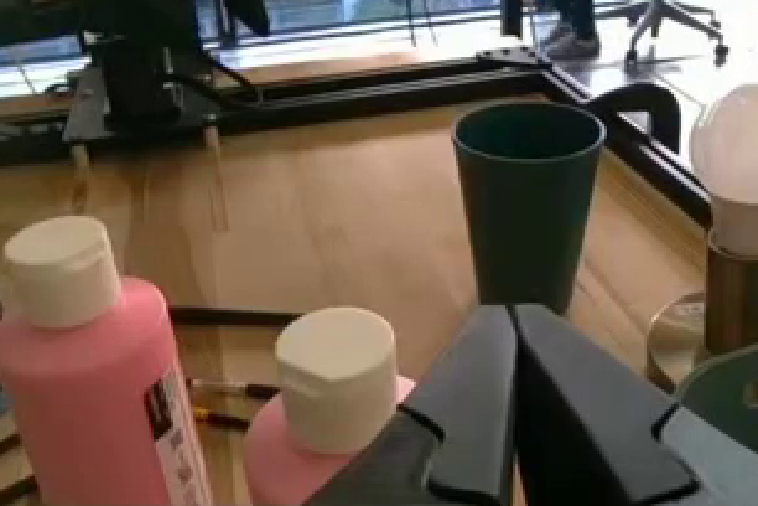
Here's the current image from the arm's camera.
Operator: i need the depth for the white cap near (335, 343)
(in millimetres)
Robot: 177
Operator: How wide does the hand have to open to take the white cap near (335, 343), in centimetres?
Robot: 2.4
